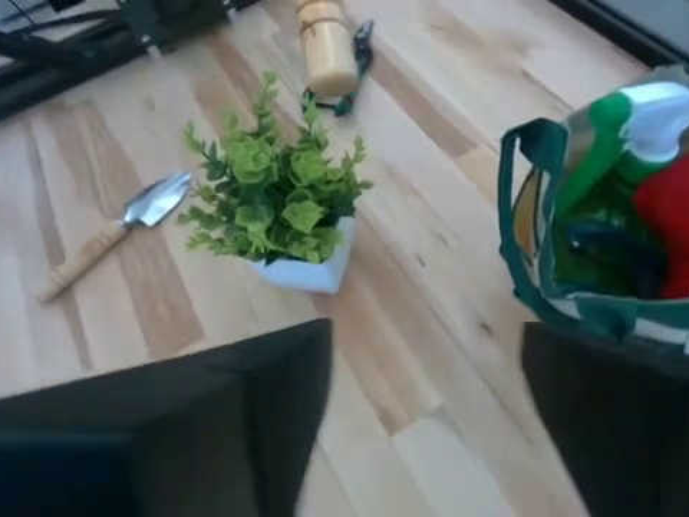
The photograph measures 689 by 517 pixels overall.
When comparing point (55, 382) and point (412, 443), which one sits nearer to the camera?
point (412, 443)

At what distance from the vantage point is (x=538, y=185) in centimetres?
24.8

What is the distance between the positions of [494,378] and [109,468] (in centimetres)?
31.9

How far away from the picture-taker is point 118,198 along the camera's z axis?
1.599 feet

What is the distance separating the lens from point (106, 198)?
0.490 metres

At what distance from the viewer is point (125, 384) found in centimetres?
6.1

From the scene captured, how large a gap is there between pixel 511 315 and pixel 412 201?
134 mm

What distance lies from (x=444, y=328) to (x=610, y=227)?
0.465ft

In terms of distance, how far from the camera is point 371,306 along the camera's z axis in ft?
1.223

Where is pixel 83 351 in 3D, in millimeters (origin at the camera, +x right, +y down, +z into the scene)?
(-214, 77, 406)

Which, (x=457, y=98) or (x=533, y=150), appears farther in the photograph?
(x=457, y=98)

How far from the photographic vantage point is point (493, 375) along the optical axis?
1.071 feet

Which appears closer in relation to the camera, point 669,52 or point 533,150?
point 533,150

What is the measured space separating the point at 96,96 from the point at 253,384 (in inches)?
24.43

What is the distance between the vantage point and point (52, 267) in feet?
1.506

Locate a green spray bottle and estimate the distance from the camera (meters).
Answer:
(612, 137), 0.227 meters

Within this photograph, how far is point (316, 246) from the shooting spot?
0.290 m

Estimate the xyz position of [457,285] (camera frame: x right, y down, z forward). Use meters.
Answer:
(0.091, 0.021, 0.367)
